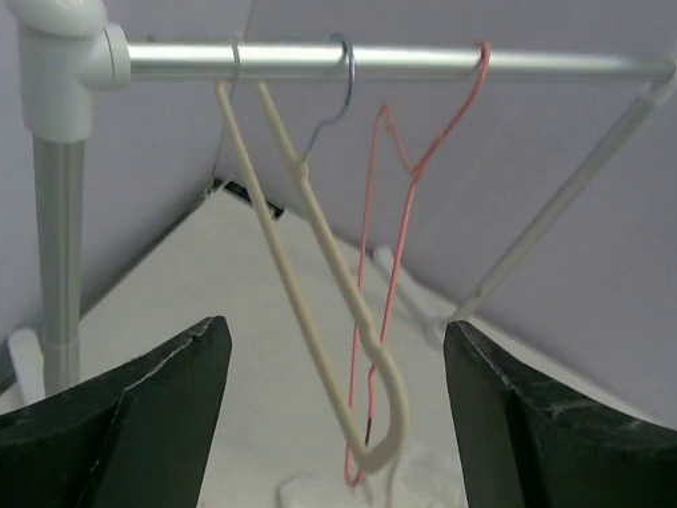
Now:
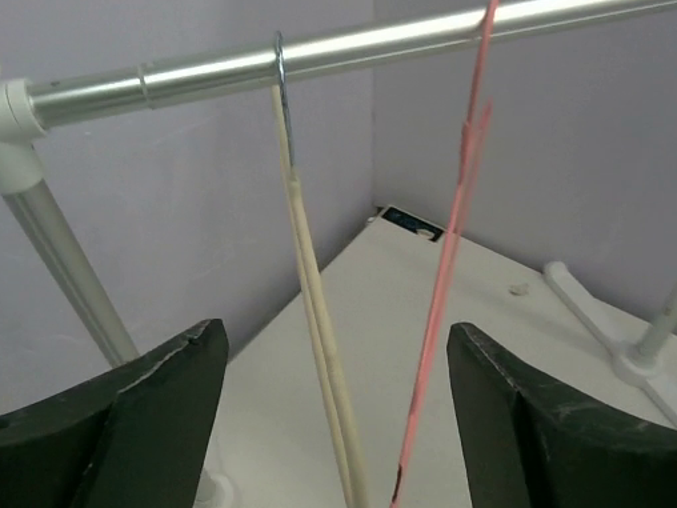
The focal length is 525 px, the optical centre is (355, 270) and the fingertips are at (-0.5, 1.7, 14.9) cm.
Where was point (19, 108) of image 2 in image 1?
[120, 59]
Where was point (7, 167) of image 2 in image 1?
[77, 115]
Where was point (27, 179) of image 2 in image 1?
[84, 130]
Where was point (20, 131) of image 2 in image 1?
[111, 82]
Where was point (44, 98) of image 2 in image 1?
[140, 52]
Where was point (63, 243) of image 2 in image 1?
[77, 200]
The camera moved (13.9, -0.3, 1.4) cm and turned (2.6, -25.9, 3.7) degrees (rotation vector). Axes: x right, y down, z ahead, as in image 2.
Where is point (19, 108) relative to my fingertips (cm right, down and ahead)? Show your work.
In image 1: (120, 59)
Lens distortion: small
Corrected for the turn = (120, 59) rotated by (-2.6, 25.9, -3.7) degrees = (362, 111)
Parallax in x = 362 − 19 = 343 px
Pixels from centre = 362 − 355 = 7 px
Depth = (focal length × move right − pixels from centre × move ahead) ÷ parallax = (525 × 13.9 − 7 × 1.4) ÷ 343 = (7297.5 − 9.8) ÷ 343 = 7287.7 ÷ 343 = 21.2 cm
Right of the camera ≈ -13.7 cm
Down from the camera ≈ -6.7 cm
From the fingertips = (right, down, depth) − fingertips = (-13.7, -6.7, 21.2) − (-0.5, 1.7, 14.9) = (-13.2, -8.4, 6.3) cm
Between the fingers? no
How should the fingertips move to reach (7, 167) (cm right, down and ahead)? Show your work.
In image 1: (77, 115)
Lens distortion: small
Corrected for the turn = (77, 115) rotated by (-2.6, 25.9, -3.7) degrees = (331, 166)
Parallax in x = 331 − 7 = 324 px
Pixels from centre = 331 − 355 = -24 px
Depth = (focal length × move right − pixels from centre × move ahead) ÷ parallax = (525 × 13.9 − (-24) × 1.4) ÷ 324 = (7297.5 − (-33.6)) ÷ 324 = 7331.1 ÷ 324 = 22.6 cm
Right of the camera ≈ -15.2 cm
Down from the camera ≈ -4.5 cm
From the fingertips = (right, down, depth) − fingertips = (-15.2, -4.5, 22.6) − (-0.5, 1.7, 14.9) = (-14.7, -6.2, 7.7) cm
Between the fingers? no
